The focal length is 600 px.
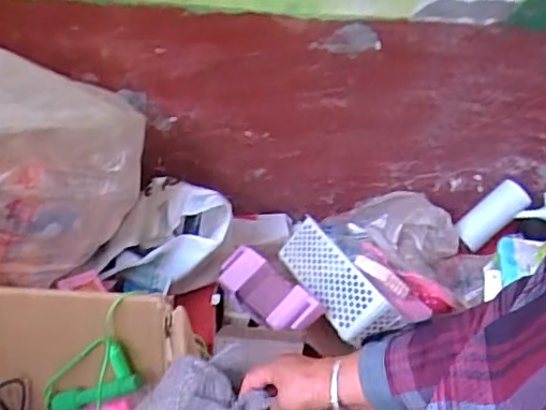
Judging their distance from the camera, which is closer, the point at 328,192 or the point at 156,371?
the point at 156,371

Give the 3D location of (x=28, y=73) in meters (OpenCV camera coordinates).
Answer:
(-0.355, -0.191, 0.876)

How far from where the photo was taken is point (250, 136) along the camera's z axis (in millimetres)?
1295

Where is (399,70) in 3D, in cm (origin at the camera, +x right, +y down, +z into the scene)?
(25.8, -27.5, 123.0)

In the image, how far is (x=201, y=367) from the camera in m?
0.65

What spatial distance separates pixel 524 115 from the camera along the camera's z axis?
52.30 inches

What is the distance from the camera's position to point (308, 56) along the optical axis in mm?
1185

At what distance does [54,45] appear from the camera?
3.897ft

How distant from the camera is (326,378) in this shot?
58.6 cm

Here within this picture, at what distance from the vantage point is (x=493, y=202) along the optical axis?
1.41m

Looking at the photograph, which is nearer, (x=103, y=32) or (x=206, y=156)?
(x=103, y=32)

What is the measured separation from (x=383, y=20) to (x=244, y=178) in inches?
17.68

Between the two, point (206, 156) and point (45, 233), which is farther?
point (206, 156)

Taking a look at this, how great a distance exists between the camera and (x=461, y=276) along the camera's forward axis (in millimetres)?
1247

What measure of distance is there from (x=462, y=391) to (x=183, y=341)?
0.53 meters

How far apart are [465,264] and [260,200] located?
1.543 feet

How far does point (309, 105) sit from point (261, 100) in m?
0.10

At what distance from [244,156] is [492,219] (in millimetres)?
599

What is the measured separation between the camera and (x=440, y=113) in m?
1.30

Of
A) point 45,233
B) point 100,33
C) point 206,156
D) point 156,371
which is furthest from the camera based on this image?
point 206,156

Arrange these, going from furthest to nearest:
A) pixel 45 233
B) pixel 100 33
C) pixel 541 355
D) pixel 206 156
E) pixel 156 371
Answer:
pixel 206 156
pixel 100 33
pixel 45 233
pixel 156 371
pixel 541 355

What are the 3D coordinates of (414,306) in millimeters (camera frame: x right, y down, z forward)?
(242, 173, 1029)

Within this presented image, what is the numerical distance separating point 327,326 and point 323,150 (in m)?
0.47
